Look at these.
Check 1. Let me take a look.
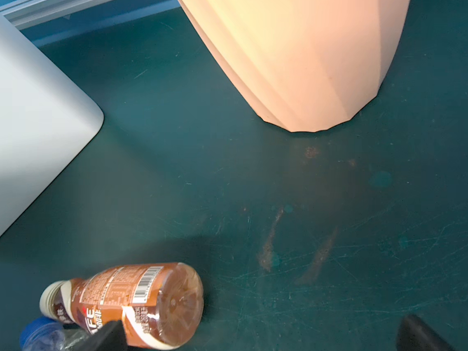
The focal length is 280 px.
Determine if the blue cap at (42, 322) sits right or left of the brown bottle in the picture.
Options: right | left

left

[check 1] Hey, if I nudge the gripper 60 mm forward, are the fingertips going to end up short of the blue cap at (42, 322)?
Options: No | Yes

Yes

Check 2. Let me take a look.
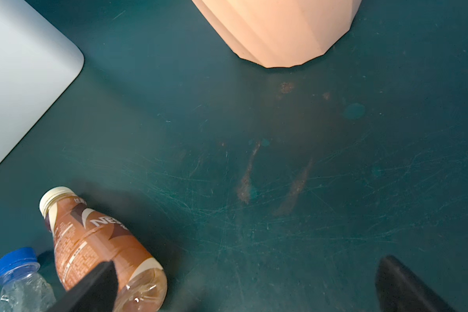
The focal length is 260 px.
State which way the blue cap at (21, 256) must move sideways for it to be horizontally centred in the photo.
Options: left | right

right

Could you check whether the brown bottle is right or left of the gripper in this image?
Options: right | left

left

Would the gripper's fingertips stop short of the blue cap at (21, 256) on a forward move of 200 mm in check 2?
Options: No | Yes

No

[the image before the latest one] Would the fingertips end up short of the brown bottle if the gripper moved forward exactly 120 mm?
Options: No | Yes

No

